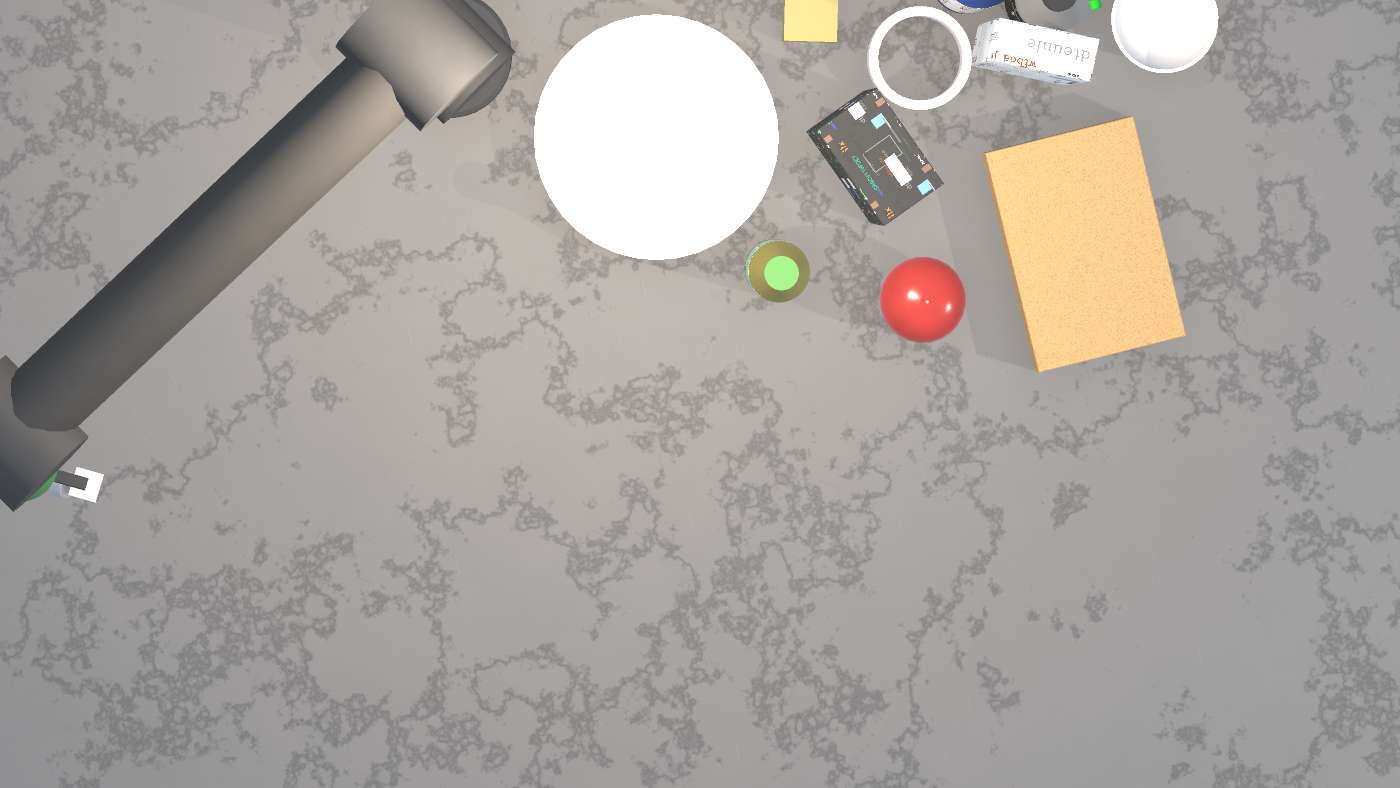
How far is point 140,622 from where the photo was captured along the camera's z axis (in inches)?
132.87

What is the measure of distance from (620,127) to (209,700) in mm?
640

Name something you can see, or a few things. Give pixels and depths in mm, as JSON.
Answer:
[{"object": "bottle", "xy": [777, 270], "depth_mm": 3242}]

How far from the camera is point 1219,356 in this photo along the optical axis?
338.8 cm

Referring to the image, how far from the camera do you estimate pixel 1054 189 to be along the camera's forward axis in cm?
334.1

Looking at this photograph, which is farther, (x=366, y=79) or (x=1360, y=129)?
(x=1360, y=129)

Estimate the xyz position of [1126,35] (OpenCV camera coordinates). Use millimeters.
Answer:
(385, -323, 3357)

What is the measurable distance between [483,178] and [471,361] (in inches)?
6.52

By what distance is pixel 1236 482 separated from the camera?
11.140 feet

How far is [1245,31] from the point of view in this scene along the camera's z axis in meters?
3.370

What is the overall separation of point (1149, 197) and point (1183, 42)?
0.146m

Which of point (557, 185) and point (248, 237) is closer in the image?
point (248, 237)

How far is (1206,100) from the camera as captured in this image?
3.372 m

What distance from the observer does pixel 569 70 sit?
333.8cm

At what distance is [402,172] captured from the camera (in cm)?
335.6

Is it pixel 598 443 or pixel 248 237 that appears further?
pixel 598 443

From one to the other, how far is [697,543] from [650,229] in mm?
289

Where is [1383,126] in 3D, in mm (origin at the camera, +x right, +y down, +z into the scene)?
(620, -243, 3379)
